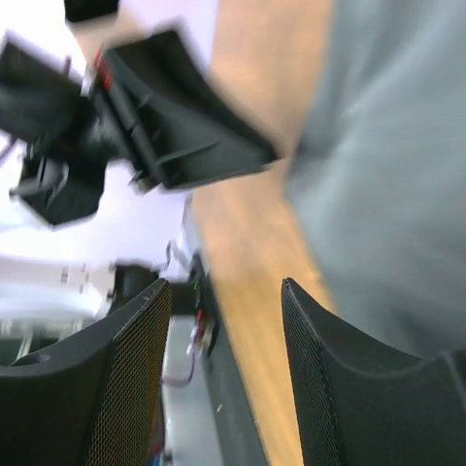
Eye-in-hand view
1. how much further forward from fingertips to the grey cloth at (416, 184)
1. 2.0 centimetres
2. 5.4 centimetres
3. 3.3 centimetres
2
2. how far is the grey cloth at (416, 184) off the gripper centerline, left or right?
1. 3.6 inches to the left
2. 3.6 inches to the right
2
